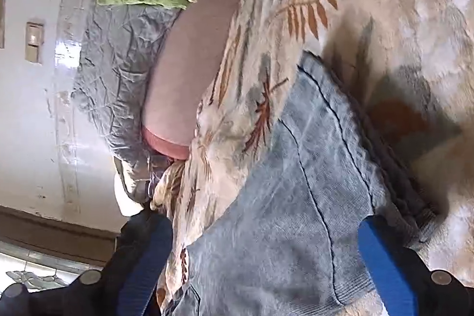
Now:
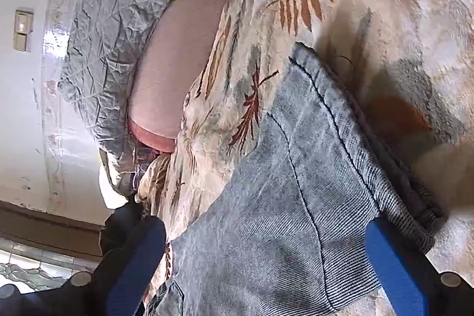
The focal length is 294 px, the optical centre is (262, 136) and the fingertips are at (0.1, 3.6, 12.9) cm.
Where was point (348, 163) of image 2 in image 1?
[350, 162]
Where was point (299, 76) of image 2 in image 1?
[306, 83]
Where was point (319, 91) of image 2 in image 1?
[324, 96]
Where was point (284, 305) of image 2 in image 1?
[297, 302]
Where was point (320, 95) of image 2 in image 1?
[326, 101]
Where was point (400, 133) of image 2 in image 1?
[400, 135]
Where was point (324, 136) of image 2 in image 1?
[331, 139]
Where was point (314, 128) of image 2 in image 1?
[322, 132]
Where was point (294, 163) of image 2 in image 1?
[304, 165]
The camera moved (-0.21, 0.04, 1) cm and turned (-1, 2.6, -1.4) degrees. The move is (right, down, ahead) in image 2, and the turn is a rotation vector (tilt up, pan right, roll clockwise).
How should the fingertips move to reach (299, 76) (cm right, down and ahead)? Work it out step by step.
In image 1: (306, 83)
Lens distortion: small
Without the rotation = (306, 83) rotated by (1, -2.6, 1.4) degrees = (294, 79)
Parallax in x = 294 − 299 = -5 px, too small to triangulate
Depth ≈ 20.4 cm
Right of the camera = (x − centre x) × depth / focal length = (299 − 262) × 20.4 / 294 = 2.6 cm
Down from the camera = (y − centre y) × depth / focal length = (76 − 136) × 20.4 / 294 = -4.2 cm
From the fingertips = (right, down, depth) − fingertips = (2.6, -4.2, 20.4) − (0.1, 3.6, 12.9) = (2.5, -7.8, 7.5) cm
If I closed now, would that point be between the fingertips? no
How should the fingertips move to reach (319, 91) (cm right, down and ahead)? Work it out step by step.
In image 1: (324, 96)
Lens distortion: small
Without the rotation = (324, 96) rotated by (1, -2.6, 1.4) degrees = (311, 92)
Parallax in x = 311 − 319 = -8 px, too small to triangulate
Depth ≈ 18.2 cm
Right of the camera = (x − centre x) × depth / focal length = (319 − 262) × 18.2 / 294 = 3.5 cm
Down from the camera = (y − centre y) × depth / focal length = (91 − 136) × 18.2 / 294 = -2.8 cm
From the fingertips = (right, down, depth) − fingertips = (3.5, -2.8, 18.2) − (0.1, 3.6, 12.9) = (3.4, -6.4, 5.3) cm
If I closed now, would that point be between the fingertips? no
